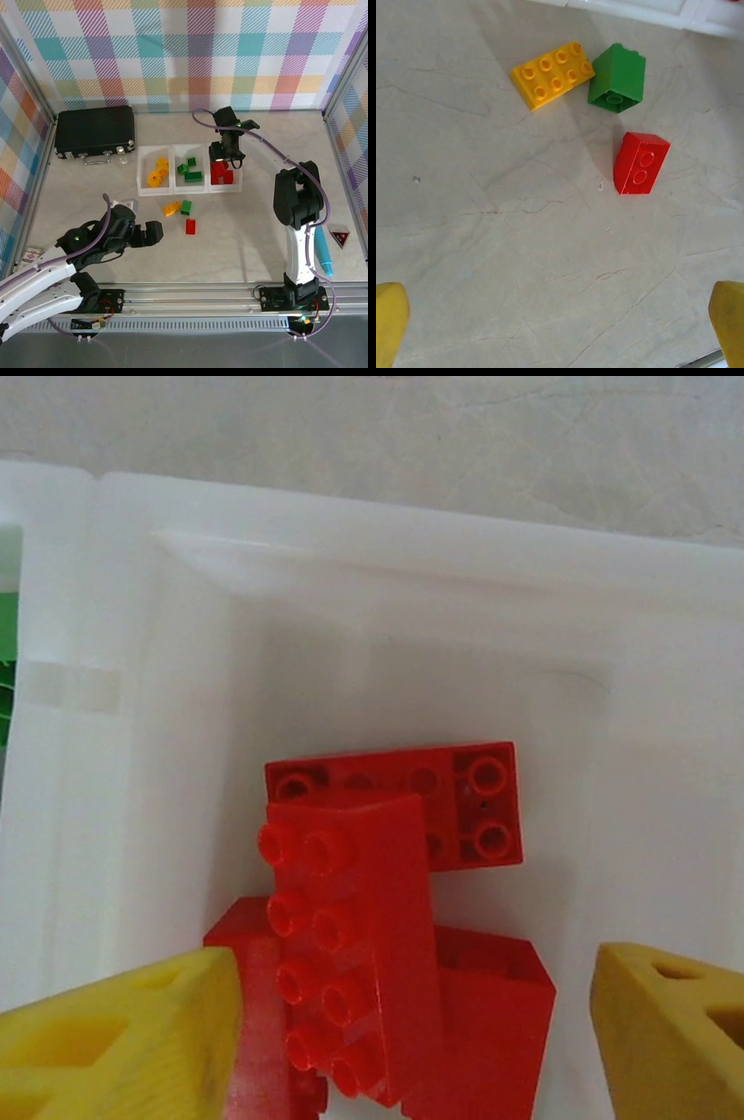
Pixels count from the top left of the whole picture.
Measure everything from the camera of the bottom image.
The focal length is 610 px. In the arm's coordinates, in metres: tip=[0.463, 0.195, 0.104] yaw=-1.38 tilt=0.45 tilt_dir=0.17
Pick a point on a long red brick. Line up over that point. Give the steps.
Long red brick: pixel (350, 951)
Spot straight below the gripper: (412, 909)
Offset right in the image ≈ -0.013 m
Offset up in the image ≈ -0.009 m
Image right, in the arm's axes = (cos(yaw), sin(yaw)) = (cos(-1.38), sin(-1.38)) = (0.190, -0.982)
Image up, in the arm's axes = (-sin(yaw), cos(yaw)) = (0.982, 0.190)
Move = offset right × image right + offset up × image up = -0.013 × (0.190, -0.982) + (-0.009) × (0.982, 0.190) = (-0.011, 0.011) m
New position = tip + move = (0.463, 0.195) + (-0.011, 0.011) = (0.452, 0.206) m
Length of the move = √((-0.011)² + 0.011²) = 0.016 m
Lined up before the move (within 0.02 m)? 0.016 < 0.02, so yes
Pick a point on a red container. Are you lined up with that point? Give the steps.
Red container: pixel (660, 733)
Spot straight below the gripper: (412, 909)
Offset right in the image ≈ 0.073 m
Offset up in the image ≈ 0.038 m
Image right, in the arm's axes = (cos(yaw), sin(yaw)) = (cos(-1.38), sin(-1.38)) = (0.190, -0.982)
Image up, in the arm's axes = (-sin(yaw), cos(yaw)) = (0.982, 0.190)
Move = offset right × image right + offset up × image up = 0.073 × (0.190, -0.982) + 0.038 × (0.982, 0.190) = (0.051, -0.064) m
New position = tip + move = (0.463, 0.195) + (0.051, -0.064) = (0.514, 0.131) m
Length of the move = √(0.051² + (-0.064)²) = 0.082 m
Lined up (within 0.02 m)? 0.082 ≥ 0.02, so no
